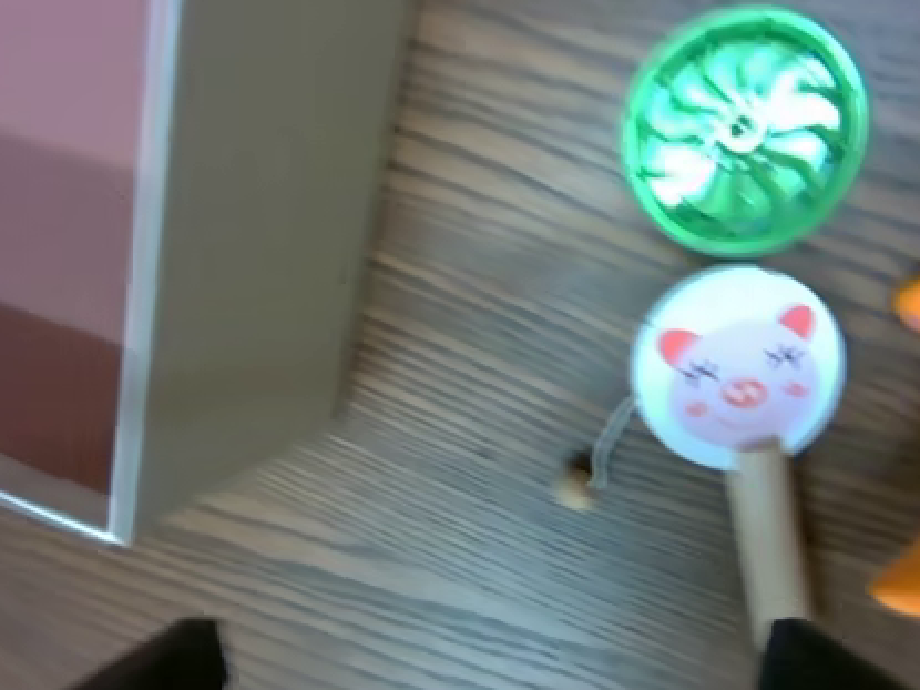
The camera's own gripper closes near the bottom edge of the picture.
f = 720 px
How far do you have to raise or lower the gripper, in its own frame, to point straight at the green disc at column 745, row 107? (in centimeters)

up by 6.4 cm

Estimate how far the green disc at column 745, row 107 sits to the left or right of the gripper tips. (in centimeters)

right by 5.6 cm

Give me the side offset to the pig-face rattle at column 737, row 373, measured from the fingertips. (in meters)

right by 0.060 m

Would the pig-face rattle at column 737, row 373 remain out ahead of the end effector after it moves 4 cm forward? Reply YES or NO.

YES

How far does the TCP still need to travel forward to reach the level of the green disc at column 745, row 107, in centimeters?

roughly 9.3 cm

